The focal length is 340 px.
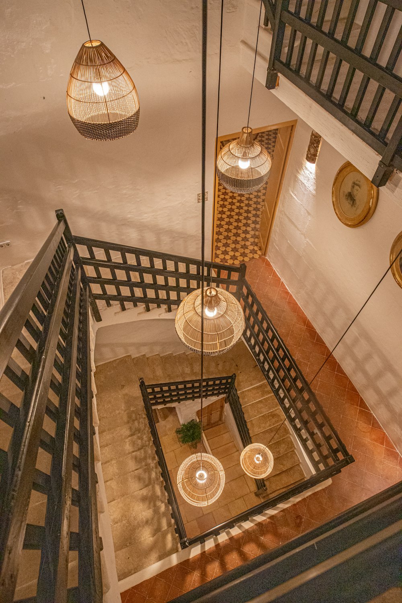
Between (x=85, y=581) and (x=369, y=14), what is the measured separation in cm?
444

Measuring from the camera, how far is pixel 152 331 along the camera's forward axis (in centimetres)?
649

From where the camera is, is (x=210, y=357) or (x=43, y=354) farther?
(x=210, y=357)

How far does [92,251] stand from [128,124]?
1.76m

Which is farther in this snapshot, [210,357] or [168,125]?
[210,357]

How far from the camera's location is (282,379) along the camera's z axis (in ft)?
18.8

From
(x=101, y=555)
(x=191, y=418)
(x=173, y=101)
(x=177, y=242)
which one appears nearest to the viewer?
(x=101, y=555)

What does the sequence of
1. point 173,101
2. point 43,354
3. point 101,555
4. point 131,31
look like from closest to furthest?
point 43,354 → point 101,555 → point 131,31 → point 173,101

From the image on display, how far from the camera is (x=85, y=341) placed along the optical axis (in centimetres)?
389

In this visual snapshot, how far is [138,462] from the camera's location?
546 cm

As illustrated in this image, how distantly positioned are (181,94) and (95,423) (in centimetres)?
474

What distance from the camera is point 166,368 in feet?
22.4

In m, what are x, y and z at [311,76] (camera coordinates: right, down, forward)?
(1.24, -2.52, 3.85)

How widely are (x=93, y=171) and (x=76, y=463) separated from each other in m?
4.13

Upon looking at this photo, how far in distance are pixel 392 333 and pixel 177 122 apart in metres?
4.53

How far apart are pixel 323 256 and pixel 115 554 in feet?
18.6

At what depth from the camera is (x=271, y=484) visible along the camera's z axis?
587cm

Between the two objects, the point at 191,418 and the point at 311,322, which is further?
the point at 191,418

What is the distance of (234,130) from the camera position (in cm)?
582

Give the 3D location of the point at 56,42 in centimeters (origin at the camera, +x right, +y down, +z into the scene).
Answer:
(-169, -302, 399)

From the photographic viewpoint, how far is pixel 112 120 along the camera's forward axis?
337cm

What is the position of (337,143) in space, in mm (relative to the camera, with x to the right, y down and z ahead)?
(1408, -1628, 3537)

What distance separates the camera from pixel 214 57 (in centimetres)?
489
